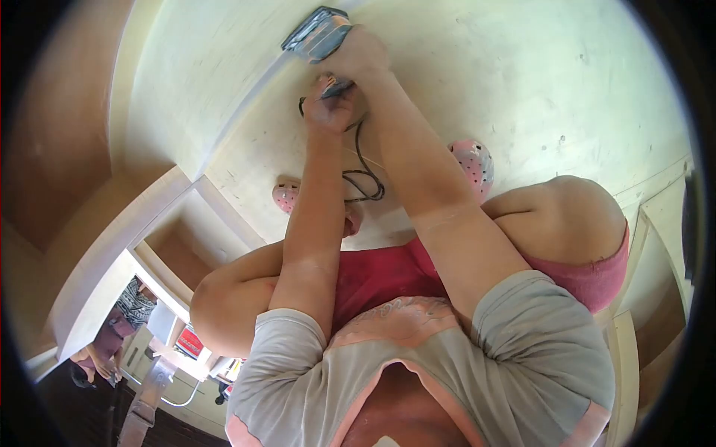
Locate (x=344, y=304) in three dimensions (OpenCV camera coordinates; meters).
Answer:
(-0.010, 0.121, 0.345)

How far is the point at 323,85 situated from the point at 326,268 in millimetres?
298

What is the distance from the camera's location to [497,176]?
0.411 metres

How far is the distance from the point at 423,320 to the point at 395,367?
0.233ft

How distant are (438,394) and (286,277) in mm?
236

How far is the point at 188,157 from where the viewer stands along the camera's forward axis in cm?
55.9

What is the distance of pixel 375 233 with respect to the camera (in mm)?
615

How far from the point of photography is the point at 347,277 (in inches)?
15.10

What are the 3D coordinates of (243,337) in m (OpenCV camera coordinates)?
(-0.137, 0.142, 0.244)

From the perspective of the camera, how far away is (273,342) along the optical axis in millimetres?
223

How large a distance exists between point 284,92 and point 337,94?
0.167 meters

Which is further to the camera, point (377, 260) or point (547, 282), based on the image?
point (377, 260)

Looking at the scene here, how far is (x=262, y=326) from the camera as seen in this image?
25.0 centimetres

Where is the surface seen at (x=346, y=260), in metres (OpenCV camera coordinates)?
(-0.009, 0.063, 0.428)

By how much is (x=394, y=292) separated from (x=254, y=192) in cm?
55.3

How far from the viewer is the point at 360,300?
1.124 feet

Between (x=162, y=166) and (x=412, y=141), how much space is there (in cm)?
87.1

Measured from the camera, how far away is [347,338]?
23.3cm

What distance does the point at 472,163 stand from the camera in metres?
0.373
